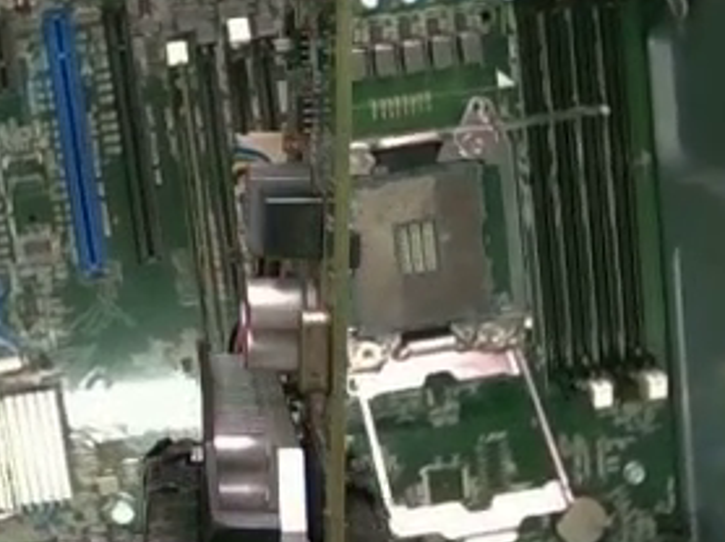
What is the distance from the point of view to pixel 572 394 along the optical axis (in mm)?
400

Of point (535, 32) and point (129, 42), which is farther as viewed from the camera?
point (535, 32)

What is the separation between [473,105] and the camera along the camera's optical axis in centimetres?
37.2

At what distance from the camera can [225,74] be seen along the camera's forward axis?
1.145 feet

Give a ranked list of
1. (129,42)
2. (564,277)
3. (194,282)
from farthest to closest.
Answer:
(564,277) → (194,282) → (129,42)

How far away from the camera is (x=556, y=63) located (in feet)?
1.23

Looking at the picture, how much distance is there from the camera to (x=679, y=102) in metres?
0.37

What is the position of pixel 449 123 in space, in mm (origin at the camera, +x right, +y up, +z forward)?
(30, 53, 372)

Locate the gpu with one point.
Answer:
(340, 217)

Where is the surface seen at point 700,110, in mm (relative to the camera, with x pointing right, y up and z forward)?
(112, 54, 360)

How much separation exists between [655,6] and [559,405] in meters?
0.15

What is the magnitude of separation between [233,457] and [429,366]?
0.26m

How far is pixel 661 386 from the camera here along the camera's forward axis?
39.1cm

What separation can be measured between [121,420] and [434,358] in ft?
0.38

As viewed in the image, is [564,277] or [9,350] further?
[564,277]

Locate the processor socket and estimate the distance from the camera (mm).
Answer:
(429, 230), 377 mm

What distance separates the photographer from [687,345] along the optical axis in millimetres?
398

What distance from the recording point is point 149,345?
14.38 inches

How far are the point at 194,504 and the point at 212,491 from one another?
12 millimetres
